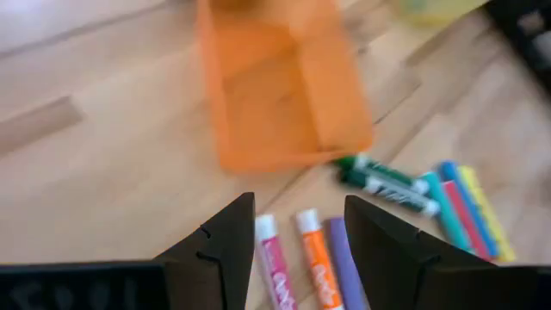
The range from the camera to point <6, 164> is 19 cm.
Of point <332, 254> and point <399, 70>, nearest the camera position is point <332, 254>.
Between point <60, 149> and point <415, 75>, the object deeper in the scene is point <415, 75>.
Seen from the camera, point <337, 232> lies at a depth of 26 cm.
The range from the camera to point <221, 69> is 27 cm.
